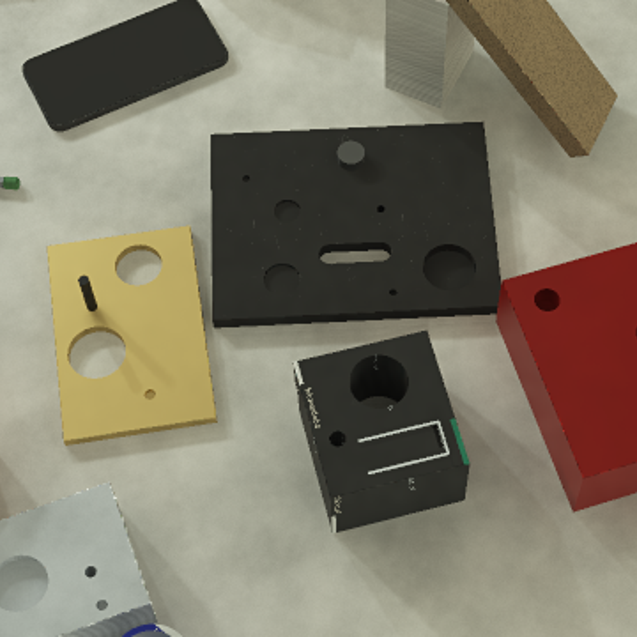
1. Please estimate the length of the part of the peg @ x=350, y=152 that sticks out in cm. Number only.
1
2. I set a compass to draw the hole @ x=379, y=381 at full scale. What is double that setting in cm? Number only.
4
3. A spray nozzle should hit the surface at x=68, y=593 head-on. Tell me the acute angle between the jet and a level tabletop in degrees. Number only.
90
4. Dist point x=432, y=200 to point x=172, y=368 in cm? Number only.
24
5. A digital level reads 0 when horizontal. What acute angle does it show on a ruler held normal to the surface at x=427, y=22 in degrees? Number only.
0
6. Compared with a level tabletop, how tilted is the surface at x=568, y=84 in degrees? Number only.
49
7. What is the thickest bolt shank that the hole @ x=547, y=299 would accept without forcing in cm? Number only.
2
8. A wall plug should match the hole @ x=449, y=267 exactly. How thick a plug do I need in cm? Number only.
4
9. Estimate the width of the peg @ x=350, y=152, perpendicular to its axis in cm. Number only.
2
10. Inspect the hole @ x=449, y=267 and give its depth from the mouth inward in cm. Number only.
1
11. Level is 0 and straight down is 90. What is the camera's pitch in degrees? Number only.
62
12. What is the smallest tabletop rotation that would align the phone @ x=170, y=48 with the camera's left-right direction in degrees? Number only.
26
